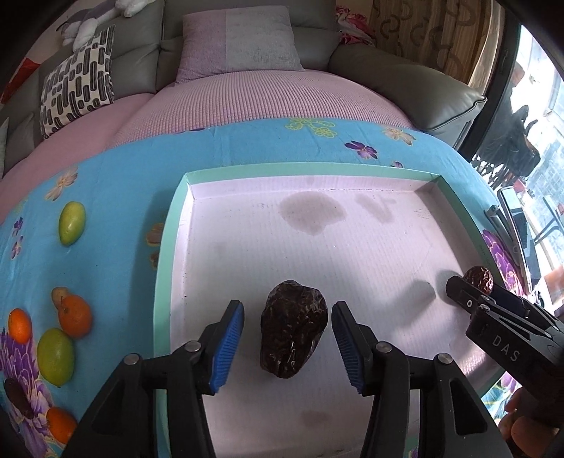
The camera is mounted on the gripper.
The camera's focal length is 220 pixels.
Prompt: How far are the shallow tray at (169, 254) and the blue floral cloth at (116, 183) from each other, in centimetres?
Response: 17.0

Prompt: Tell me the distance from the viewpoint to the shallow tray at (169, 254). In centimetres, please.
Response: 12.9

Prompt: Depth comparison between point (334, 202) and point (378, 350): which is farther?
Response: point (334, 202)

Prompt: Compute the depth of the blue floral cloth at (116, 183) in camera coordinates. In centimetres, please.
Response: 19.8

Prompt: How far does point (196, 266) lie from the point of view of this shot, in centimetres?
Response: 14.8

